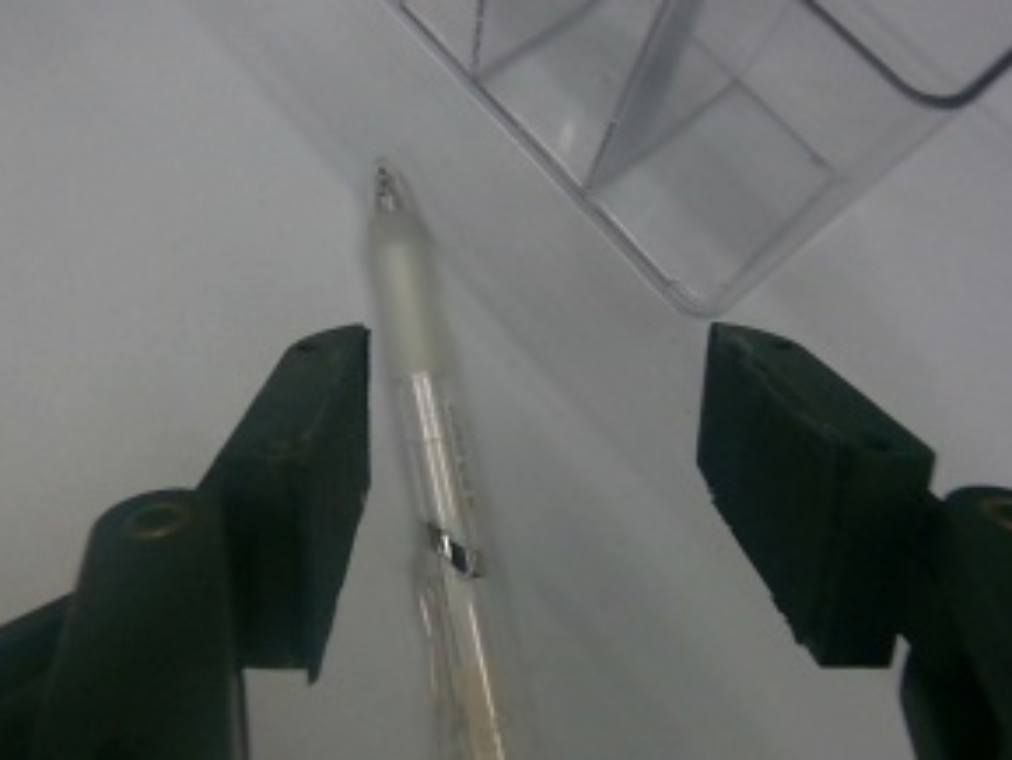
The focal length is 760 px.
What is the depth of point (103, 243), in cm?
17.3
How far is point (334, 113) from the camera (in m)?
0.186
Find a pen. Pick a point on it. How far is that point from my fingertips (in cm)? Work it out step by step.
Where the fingertips would meet: pixel (528, 383), depth ~ 11.2 cm
Pen: pixel (467, 681), depth ~ 14.6 cm
Forward = object depth - fingertip depth = 14.6 - 11.2 = 3.4 cm
Right of the fingertips ~ -0.9 cm
Down from the fingertips ~ 5.9 cm
Total distance = sqrt(forward**2 + right**2 + down**2) = sqrt(3.4**2 + (-0.9)**2 + 5.9**2) = 6.9 cm
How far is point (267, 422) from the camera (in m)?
0.076
